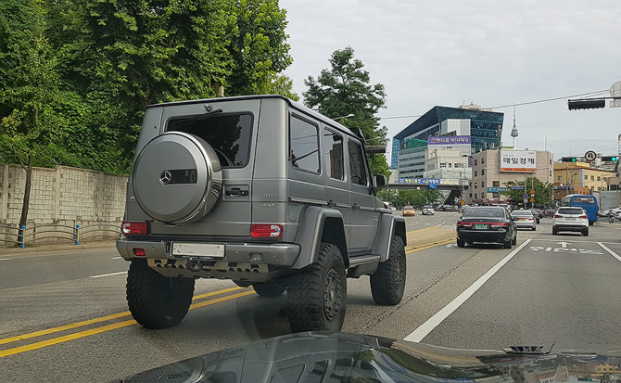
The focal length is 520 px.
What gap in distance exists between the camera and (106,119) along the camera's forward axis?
67.2 ft

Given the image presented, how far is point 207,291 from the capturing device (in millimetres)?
8031

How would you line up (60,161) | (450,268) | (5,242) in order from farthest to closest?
(60,161) → (5,242) → (450,268)

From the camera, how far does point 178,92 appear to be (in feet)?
63.2

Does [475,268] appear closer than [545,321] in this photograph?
No

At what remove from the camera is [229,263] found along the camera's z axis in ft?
15.0

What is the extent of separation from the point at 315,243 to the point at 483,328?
2.45 metres

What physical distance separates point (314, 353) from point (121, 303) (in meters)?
5.35

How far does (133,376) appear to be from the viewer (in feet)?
6.57

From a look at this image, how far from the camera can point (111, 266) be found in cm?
1166

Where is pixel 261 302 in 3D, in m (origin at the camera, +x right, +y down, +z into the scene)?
(-0.66, 1.51, 7.08)

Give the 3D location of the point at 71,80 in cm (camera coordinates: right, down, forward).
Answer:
(-1186, -553, 2597)

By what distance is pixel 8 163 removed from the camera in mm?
16938

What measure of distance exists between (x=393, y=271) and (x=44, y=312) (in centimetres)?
436

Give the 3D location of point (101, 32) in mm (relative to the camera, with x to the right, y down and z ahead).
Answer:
(-7262, -5507, 18156)

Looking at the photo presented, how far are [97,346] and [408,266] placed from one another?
884cm

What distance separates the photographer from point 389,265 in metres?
7.02

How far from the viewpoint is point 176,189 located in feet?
15.1

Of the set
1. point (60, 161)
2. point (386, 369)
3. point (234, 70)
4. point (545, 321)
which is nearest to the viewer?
point (386, 369)

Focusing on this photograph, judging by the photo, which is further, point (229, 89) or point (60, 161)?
point (229, 89)

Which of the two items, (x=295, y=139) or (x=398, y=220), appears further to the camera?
(x=398, y=220)

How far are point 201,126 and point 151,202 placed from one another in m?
0.90

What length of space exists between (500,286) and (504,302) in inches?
72.8
